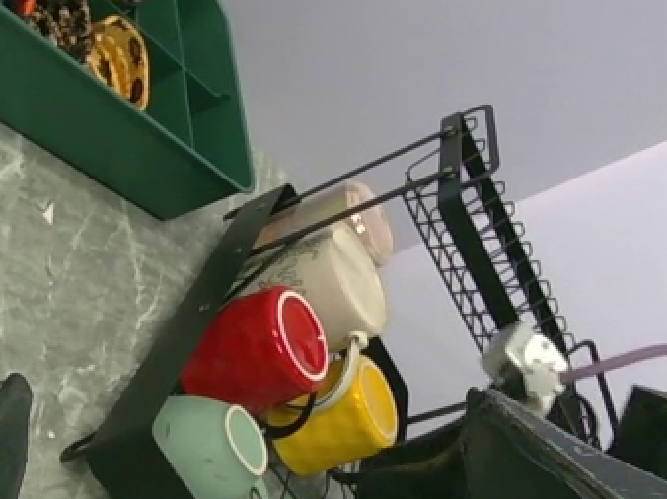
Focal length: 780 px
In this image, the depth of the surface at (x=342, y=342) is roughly 0.622m.
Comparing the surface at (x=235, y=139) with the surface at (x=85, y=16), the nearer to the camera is the surface at (x=85, y=16).
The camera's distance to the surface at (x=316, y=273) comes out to 0.611m.
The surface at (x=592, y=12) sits 0.860m from the camera.
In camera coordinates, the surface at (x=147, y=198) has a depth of 0.628m.
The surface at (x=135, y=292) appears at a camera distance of 0.588m.
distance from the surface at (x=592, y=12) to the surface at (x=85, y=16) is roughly 0.557m
